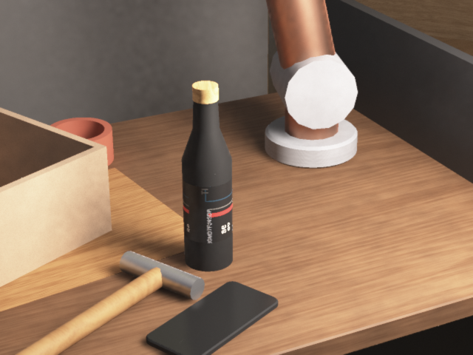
Operator: Checking: how far is the phone at column 212, row 320 from my camera right now, in meters? No need to be exact.
Robot: The camera is 1.2m from the phone at column 212, row 320.
Operator: In this picture, how far from the camera is the bottle at column 207, row 186, in meters? No need to be exact.
Robot: Around 1.3m.
Operator: Could you estimate how far the hammer at column 119, row 302 is from the camera, in meters? No need to be exact.
Robot: 1.2m from the camera.
Operator: The spot at pixel column 258, row 303 — depth, in meters? No need to be exact.
Robot: It's 1.2m away.
Operator: Find the distance between the phone at column 212, row 320 and the hammer at column 119, row 302. [meters] No need to be exact.
Robot: Close to 0.1m.
